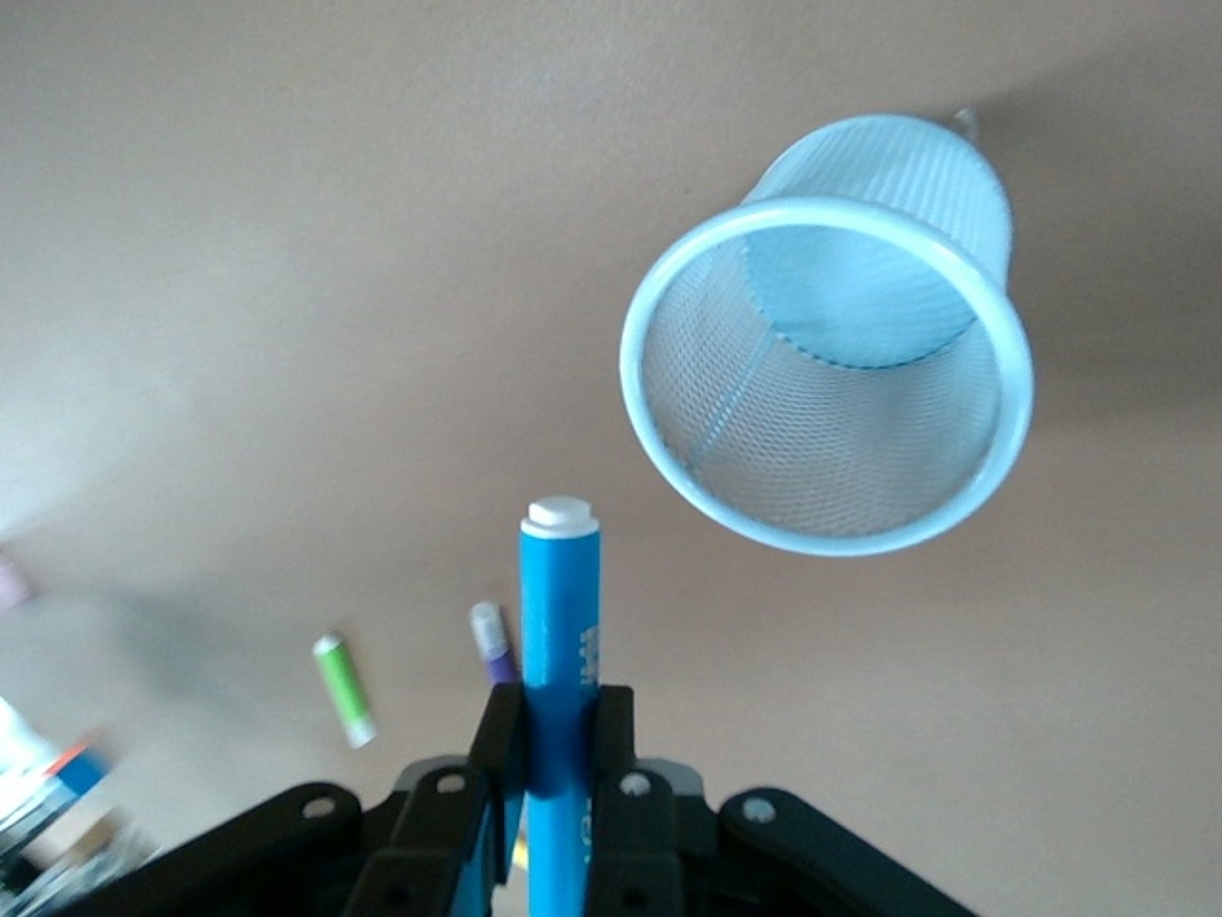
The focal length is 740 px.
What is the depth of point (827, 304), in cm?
24.4
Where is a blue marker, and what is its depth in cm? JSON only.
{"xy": [562, 535], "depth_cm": 13.4}
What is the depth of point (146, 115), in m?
0.336
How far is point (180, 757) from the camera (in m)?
1.004
